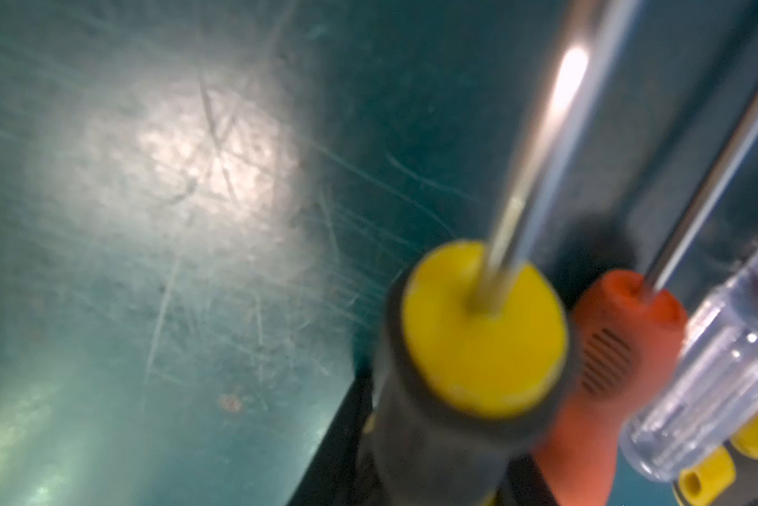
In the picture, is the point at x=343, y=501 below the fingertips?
yes
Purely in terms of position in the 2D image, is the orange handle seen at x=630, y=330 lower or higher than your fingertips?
higher
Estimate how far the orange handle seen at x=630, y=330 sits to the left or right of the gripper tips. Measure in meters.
0.038 right
